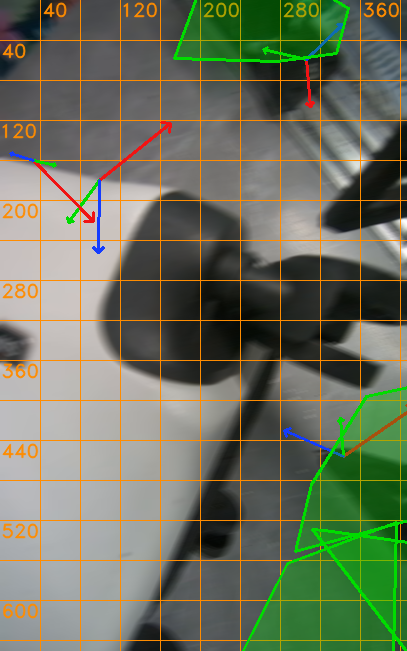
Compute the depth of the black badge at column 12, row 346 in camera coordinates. Its depth is about 4 in.
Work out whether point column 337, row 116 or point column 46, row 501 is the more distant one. Point column 337, row 116 sits farther back.
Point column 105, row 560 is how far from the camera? I'd estimate 4 in.
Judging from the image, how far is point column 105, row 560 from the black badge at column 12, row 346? I get 4 in.
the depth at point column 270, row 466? It's roughly 12 in from the lens.
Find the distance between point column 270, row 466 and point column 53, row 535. They're about 10 in apart.
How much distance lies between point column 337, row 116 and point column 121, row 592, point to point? It comes to 18 in.
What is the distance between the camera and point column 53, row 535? Approximately 4 in.
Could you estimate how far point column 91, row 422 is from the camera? About 4 in from the camera.
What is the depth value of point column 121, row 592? 4 in.
